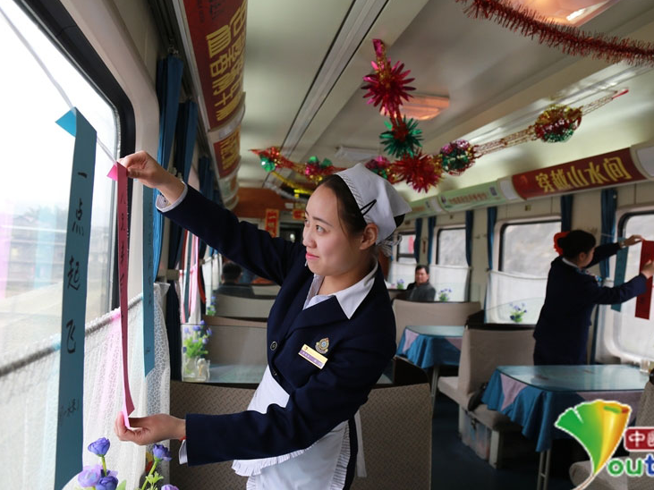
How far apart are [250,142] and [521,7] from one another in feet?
20.2

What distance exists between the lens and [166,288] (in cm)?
259

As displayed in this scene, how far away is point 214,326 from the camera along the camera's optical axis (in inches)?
134

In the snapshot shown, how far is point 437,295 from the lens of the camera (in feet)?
33.1

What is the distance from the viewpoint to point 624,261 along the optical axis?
4559 millimetres

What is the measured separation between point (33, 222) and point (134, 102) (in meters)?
1.05

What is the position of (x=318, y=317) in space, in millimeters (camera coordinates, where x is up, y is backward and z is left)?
(-189, -1210, 23)

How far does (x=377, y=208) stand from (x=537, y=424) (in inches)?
107

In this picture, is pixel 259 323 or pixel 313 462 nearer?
pixel 313 462

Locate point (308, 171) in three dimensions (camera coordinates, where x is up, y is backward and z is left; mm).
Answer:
(1154, -7297, 293)

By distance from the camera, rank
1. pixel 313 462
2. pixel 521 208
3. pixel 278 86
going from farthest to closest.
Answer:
pixel 521 208 → pixel 278 86 → pixel 313 462

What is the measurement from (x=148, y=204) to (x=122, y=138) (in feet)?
4.34

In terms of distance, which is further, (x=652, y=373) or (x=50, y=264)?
(x=652, y=373)

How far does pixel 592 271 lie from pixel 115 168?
624 centimetres

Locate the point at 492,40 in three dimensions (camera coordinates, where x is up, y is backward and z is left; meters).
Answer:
(1.83, -4.17, -1.48)

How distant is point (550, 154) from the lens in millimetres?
6428

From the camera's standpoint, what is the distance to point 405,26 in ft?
11.3

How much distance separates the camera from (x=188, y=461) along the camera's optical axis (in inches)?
40.4

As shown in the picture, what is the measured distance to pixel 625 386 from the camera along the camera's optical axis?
332 cm

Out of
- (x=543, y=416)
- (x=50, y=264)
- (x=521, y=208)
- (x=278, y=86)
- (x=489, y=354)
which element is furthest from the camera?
(x=521, y=208)

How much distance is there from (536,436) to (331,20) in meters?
3.38

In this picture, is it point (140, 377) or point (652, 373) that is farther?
point (652, 373)

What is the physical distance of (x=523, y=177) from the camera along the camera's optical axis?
636 cm
